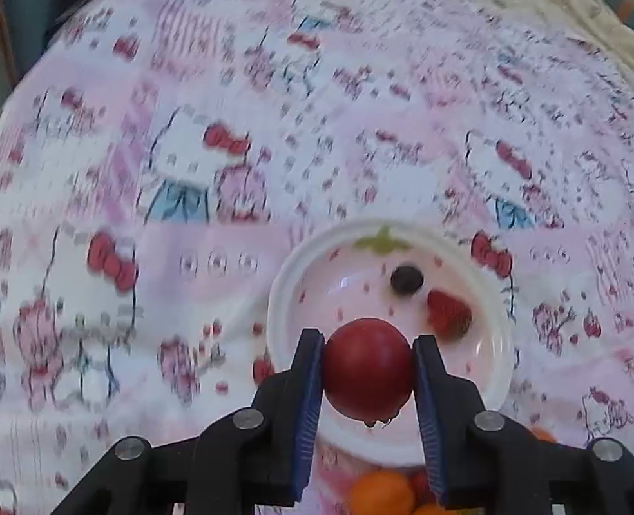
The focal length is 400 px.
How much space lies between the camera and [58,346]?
232 millimetres

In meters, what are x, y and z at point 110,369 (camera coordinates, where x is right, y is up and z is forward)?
(-0.144, -0.077, 0.240)

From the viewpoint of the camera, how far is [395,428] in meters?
0.27

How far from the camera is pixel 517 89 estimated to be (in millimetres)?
515

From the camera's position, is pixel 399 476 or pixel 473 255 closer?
pixel 399 476

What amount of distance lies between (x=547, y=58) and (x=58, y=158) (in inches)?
32.87

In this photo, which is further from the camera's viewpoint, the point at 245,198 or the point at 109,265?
the point at 245,198

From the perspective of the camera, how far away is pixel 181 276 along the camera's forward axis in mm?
280

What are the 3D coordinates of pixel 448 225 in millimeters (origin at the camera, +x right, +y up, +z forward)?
(122, 30, 355)

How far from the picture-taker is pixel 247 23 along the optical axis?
1.480 ft

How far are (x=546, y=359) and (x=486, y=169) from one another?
0.22m

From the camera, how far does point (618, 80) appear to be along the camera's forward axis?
66.8 centimetres

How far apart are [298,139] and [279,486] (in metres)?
0.34

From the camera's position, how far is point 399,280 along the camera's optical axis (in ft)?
1.05

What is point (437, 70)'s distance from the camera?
485mm

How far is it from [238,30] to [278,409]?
48.2 cm

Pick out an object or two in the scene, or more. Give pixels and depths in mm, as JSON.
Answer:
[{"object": "dark berry", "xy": [406, 278], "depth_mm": 319}, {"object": "strawberry", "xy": [448, 313], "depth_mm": 301}, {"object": "pink cartoon-print cover", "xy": [105, 218], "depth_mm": 268}, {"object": "pink plate", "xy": [497, 347], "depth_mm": 302}]
